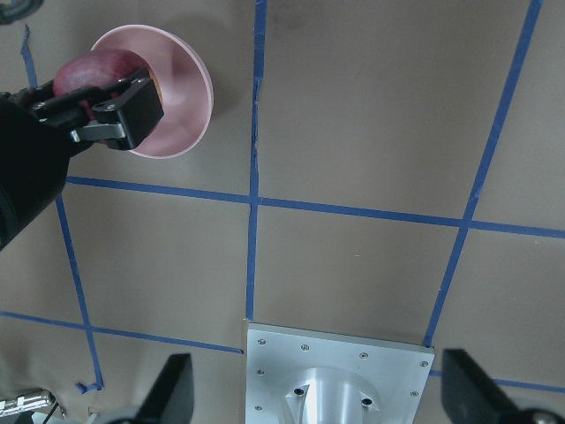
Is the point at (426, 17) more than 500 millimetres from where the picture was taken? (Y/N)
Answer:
N
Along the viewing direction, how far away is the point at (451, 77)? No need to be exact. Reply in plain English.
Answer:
Estimated at 377 millimetres.
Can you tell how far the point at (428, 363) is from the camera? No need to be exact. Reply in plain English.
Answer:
It's about 538 millimetres away.
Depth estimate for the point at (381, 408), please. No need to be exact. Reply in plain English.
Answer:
It's 590 millimetres away.
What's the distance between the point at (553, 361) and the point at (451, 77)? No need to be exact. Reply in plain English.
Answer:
I'd say 396 millimetres.
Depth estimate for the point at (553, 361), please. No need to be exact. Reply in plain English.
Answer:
522 millimetres, roughly.
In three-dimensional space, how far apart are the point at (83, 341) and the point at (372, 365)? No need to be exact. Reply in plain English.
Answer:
Straight line: 428 millimetres.
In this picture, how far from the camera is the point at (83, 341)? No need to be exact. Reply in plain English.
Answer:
Maybe 617 millimetres.
